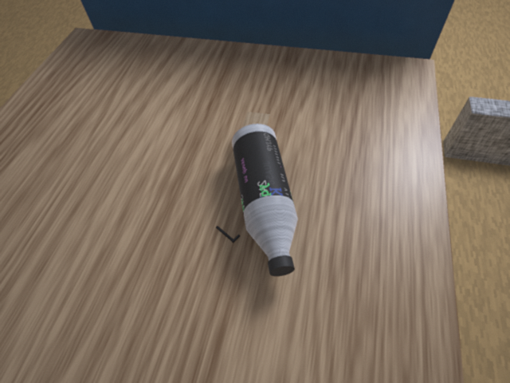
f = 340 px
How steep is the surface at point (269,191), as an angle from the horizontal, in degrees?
5°
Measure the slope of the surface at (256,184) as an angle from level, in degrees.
21°
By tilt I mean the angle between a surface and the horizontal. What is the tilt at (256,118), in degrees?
0°
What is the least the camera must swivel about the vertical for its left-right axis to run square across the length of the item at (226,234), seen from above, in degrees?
43°
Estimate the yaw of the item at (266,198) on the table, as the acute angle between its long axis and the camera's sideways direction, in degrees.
81°
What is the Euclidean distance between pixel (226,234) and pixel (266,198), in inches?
3.4 inches
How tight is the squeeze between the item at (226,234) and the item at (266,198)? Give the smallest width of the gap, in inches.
0.7 inches
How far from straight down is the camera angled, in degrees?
35°
